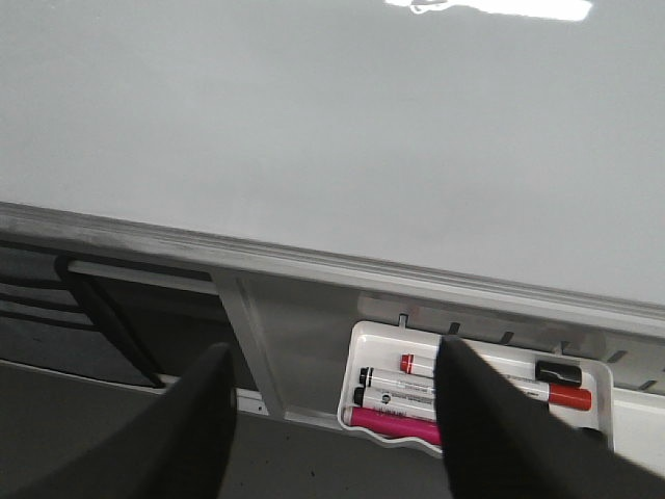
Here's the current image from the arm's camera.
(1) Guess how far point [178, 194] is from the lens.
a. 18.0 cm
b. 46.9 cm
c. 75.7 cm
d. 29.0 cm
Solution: d
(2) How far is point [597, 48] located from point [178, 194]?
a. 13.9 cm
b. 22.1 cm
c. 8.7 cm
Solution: b
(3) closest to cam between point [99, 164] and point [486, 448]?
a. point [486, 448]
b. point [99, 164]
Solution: a
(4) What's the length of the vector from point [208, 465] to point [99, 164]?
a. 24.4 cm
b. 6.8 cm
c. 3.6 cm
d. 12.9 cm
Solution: a
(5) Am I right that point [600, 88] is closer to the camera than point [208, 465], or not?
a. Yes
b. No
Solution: b
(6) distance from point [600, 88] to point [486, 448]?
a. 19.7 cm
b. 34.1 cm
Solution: a
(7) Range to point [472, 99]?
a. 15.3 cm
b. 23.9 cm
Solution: b
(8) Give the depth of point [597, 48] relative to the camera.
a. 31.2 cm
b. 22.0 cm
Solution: b
